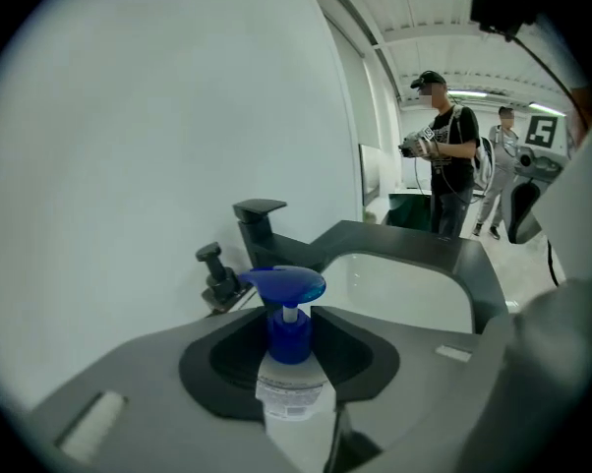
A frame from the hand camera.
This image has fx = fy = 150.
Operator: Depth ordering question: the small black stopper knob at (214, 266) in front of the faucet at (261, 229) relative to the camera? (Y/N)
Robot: Y
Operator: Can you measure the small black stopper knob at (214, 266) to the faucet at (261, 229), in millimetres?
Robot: 87 mm
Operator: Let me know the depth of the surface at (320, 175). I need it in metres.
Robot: 0.449 m
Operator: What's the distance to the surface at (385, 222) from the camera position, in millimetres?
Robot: 1380 mm
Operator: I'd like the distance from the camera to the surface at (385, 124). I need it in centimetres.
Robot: 156.3 cm
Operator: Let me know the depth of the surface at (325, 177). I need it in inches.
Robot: 18.5 in
